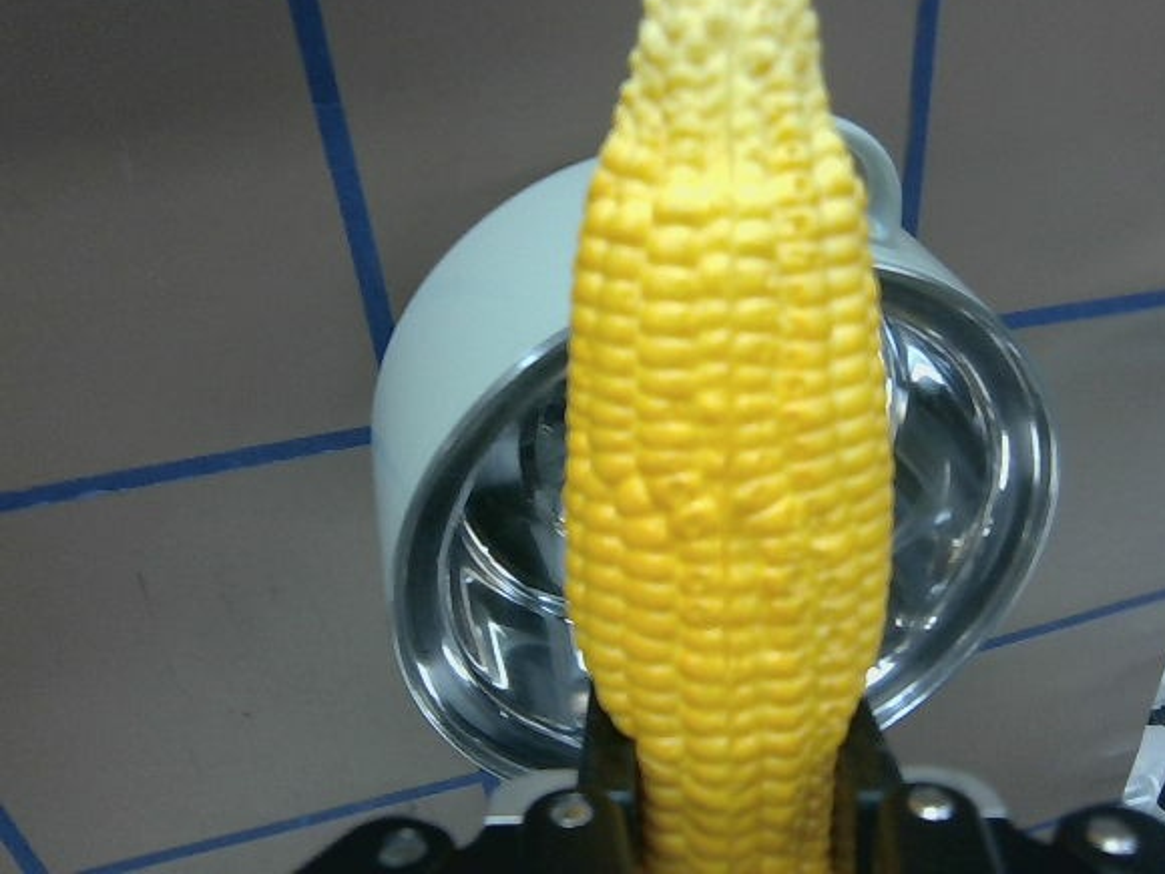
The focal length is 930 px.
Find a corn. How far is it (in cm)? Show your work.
Pixel: (730, 463)
Edges: (569, 391), (882, 391)
Apparent size = 882 - 569 = 313 px
Physical size ≈ 4.1 cm
Distance = focal length · physical size / apparent size = 930 · 4.1 / 313 = 12.2 cm
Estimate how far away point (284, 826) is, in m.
0.502
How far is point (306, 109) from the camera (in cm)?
32.8
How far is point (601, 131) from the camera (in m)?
0.356
